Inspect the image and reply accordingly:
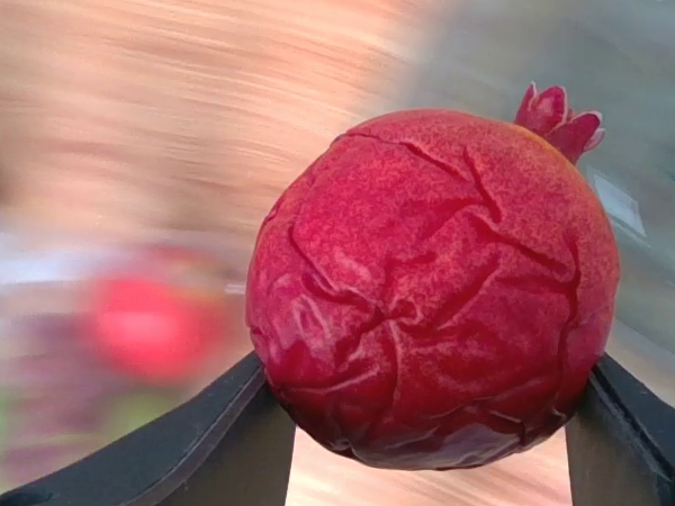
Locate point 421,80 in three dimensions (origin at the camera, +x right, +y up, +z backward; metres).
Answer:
(0.050, 0.099, -0.418)

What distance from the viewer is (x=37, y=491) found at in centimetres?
8.1

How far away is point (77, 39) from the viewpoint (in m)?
0.505

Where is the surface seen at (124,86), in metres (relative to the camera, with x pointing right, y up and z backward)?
(-0.135, 0.108, -0.492)

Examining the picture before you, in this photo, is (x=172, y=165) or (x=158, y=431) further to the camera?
(x=172, y=165)

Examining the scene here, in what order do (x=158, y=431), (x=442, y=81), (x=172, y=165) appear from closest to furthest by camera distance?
1. (x=158, y=431)
2. (x=442, y=81)
3. (x=172, y=165)

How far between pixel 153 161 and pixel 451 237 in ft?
1.328

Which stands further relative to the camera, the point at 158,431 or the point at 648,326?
the point at 648,326

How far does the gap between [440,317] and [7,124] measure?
49.4 cm

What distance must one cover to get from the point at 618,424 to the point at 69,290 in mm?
464

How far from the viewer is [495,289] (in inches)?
4.02

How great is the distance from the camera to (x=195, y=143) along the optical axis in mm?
472

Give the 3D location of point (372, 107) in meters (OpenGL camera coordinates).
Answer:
(0.023, 0.085, -0.429)

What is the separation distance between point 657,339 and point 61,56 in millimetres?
418

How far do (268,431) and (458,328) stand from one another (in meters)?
0.042

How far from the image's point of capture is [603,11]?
0.381 meters

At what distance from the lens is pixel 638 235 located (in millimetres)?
373

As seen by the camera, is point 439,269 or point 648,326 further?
point 648,326

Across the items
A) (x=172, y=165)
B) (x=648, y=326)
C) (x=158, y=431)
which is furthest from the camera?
(x=172, y=165)

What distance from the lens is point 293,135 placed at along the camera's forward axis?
448 mm

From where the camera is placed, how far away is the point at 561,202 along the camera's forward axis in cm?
10.9

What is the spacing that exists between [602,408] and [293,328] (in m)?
0.048

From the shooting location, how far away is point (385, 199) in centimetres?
11.0
